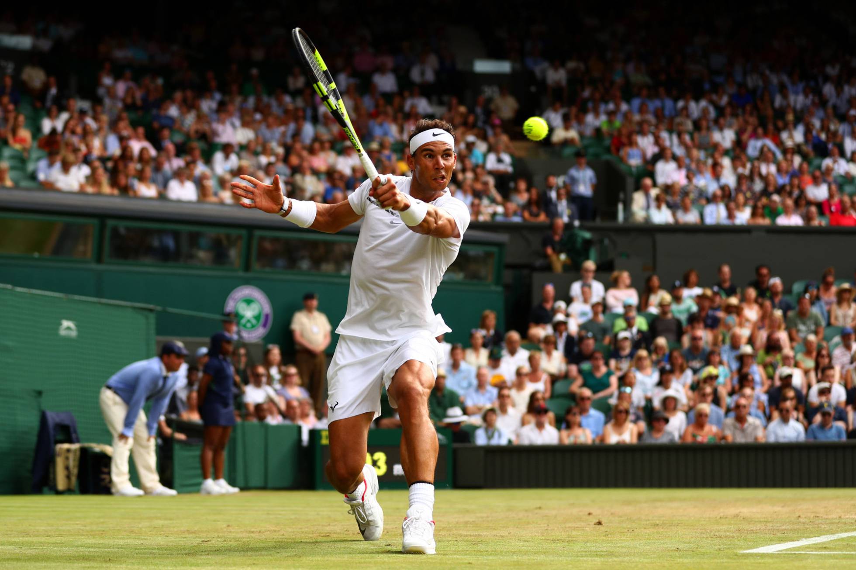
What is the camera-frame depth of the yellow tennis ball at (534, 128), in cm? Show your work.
Edge pixels: (522, 128), (549, 128)
True size across the view ≈ 15.4 cm
Apparent size = 549 - 522 = 27 px
Focal length ≈ 1260 px
Depth = focal length × true size / apparent size = 1260 × 15.4 / 27 = 718.7 cm
